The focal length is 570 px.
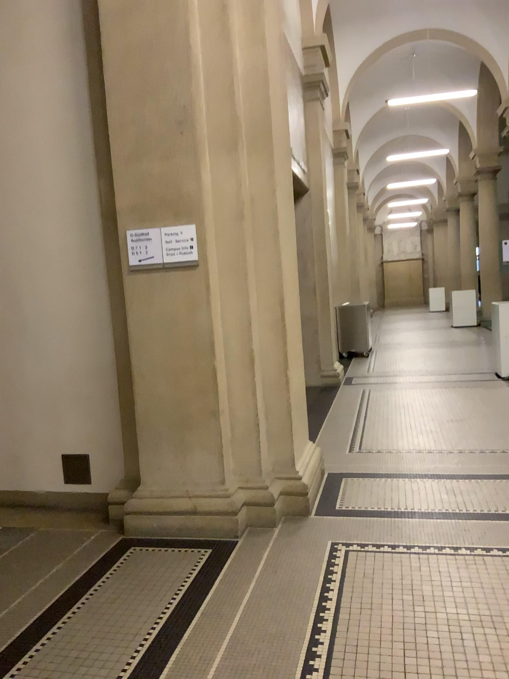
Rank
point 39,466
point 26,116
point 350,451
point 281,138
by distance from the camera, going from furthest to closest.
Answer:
1. point 350,451
2. point 39,466
3. point 26,116
4. point 281,138

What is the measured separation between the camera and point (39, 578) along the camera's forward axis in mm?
2920

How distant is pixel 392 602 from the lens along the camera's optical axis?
2.48 meters

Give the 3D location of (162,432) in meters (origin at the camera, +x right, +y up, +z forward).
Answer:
(-0.56, -0.57, 3.41)

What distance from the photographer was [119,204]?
3336 mm

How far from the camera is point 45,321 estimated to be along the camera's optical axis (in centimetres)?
385

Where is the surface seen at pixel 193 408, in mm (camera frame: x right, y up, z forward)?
(-368, -421, 3375)

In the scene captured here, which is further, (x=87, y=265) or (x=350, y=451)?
(x=350, y=451)

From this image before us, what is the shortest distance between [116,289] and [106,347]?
408 mm

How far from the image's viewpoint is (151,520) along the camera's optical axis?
3363mm

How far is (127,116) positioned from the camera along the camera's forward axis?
3275mm

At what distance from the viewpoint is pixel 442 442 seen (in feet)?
15.3

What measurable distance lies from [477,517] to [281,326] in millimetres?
1610

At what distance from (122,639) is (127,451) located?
153cm

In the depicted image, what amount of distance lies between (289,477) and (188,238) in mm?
1627

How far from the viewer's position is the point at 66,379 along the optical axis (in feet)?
12.7

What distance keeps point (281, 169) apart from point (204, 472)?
190cm

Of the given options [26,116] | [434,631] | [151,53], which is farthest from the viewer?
[26,116]

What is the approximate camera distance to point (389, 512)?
344cm

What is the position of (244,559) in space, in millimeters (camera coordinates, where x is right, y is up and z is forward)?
(-61, -1160, 2969)

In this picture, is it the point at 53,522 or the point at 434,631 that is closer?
the point at 434,631

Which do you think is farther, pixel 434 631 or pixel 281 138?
pixel 281 138

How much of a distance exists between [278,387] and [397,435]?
5.91 feet
